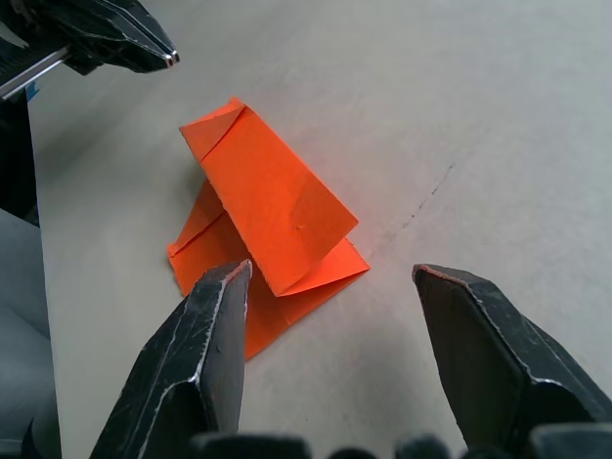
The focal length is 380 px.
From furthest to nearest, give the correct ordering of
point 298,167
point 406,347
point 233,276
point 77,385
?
point 77,385 > point 298,167 > point 406,347 > point 233,276

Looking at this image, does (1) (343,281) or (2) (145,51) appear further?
(2) (145,51)

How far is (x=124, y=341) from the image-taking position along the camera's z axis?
7.07 inches

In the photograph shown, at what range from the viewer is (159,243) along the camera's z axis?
0.202 meters

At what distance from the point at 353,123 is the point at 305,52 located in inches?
2.99

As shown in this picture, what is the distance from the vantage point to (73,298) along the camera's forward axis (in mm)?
214

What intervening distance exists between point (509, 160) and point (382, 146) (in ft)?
0.164

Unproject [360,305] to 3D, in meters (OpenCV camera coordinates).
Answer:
(0.019, 0.026, 0.131)

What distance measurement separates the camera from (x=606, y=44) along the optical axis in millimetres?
134

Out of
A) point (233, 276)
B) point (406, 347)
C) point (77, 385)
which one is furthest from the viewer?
point (77, 385)

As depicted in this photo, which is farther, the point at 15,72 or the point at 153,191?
the point at 153,191

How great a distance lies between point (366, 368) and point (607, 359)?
0.063 meters

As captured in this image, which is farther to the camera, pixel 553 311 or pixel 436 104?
pixel 436 104

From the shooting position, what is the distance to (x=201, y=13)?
12.86 inches

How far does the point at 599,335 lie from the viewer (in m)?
0.096

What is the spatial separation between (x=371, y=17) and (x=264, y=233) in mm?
147

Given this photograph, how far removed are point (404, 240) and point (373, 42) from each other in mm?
118

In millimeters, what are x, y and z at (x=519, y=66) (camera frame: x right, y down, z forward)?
(84, -64, 147)

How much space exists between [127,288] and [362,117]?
145 mm

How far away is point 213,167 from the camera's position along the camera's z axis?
0.171 m

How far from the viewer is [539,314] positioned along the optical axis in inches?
4.11

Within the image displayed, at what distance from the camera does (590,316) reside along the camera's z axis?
0.099 metres

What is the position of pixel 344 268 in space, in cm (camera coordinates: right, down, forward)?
(1.4, 1.4, 13.9)
